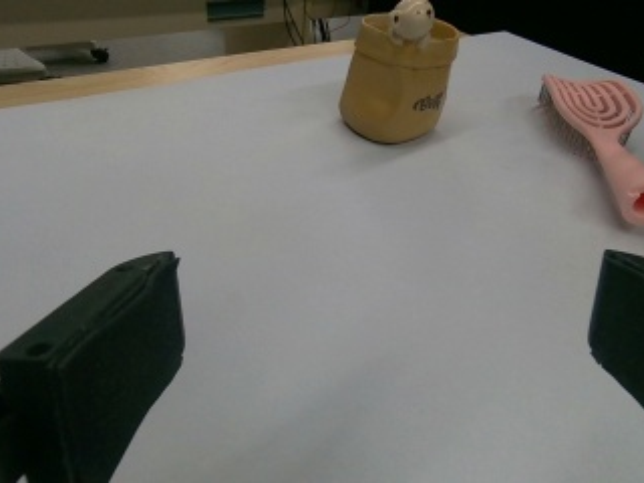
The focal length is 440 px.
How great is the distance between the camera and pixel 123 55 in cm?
199.1

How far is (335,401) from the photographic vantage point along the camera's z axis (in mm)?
172

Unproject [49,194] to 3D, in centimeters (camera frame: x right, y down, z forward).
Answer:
(-15.6, -2.7, 25.5)

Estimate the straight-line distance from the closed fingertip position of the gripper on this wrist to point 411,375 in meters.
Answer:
0.089

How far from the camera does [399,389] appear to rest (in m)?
0.178

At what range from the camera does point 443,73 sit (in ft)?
1.038

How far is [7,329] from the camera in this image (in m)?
0.185

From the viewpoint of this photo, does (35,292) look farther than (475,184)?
No

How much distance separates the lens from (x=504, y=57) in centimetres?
55.2

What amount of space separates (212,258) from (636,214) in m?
0.265

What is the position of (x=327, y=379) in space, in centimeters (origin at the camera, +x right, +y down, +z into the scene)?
(0.2, 5.7, 17.9)

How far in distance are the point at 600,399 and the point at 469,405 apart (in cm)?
6.0

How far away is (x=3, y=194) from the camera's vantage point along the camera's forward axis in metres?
0.252

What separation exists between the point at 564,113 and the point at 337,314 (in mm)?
283

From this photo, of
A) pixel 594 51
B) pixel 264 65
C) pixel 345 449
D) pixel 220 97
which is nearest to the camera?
pixel 345 449

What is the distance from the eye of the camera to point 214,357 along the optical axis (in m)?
0.183

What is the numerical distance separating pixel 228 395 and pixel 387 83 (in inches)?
9.23

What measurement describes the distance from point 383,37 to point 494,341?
0.209 meters

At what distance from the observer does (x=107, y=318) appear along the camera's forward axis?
68 millimetres

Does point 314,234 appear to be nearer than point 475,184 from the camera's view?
Yes

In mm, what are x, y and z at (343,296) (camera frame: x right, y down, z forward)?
(11, 27, 215)

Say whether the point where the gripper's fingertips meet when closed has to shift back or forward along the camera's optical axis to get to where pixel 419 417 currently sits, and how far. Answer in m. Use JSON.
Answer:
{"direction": "forward", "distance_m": 0.057}

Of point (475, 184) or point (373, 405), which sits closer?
point (373, 405)

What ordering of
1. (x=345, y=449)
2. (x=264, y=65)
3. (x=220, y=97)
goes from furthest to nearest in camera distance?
(x=264, y=65) > (x=220, y=97) > (x=345, y=449)

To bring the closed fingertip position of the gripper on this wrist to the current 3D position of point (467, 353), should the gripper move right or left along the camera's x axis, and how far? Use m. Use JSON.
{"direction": "right", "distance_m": 0.052}

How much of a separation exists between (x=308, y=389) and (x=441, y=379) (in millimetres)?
57

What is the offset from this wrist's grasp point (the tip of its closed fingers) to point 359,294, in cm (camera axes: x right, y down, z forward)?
(0.4, 1.9, 10.4)
